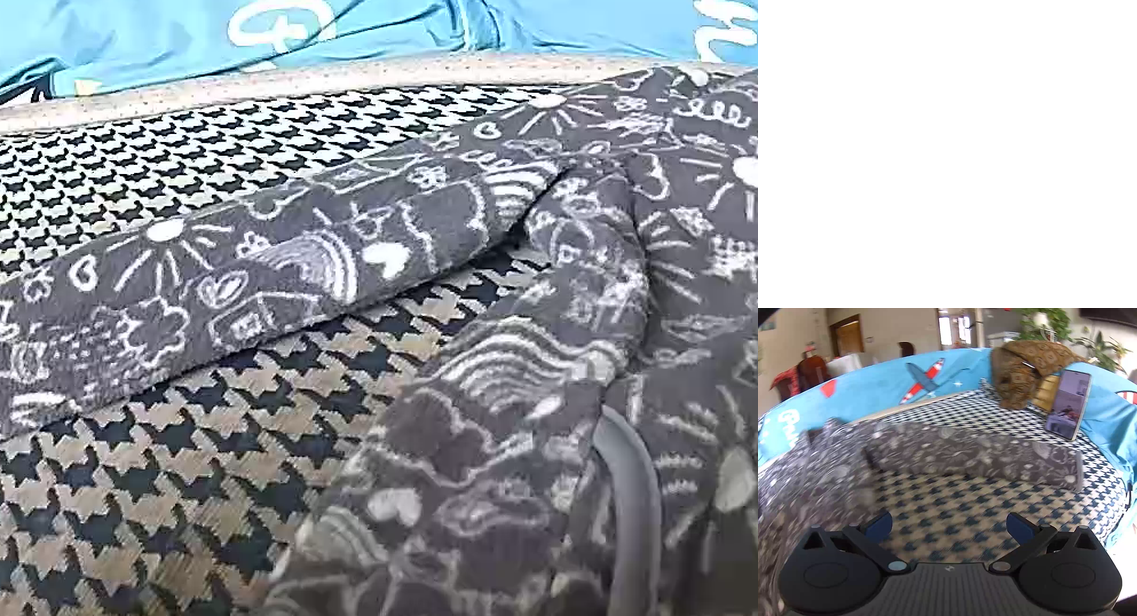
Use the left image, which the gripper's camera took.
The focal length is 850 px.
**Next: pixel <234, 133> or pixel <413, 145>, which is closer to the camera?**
Pixel <413, 145>

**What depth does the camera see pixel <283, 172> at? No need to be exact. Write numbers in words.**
Four hundred twenty-five millimetres

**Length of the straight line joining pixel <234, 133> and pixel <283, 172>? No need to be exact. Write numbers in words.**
Eighty-six millimetres

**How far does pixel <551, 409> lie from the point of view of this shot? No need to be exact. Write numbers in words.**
Two hundred three millimetres

